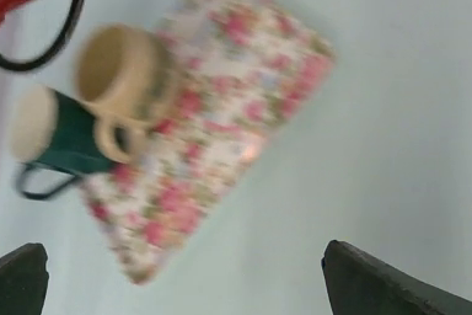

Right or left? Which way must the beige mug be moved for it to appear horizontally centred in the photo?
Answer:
right
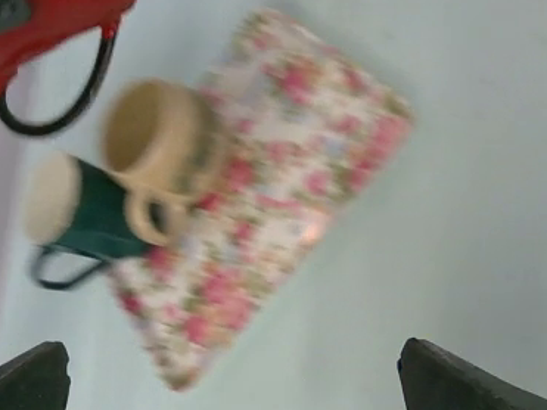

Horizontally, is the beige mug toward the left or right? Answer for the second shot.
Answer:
left
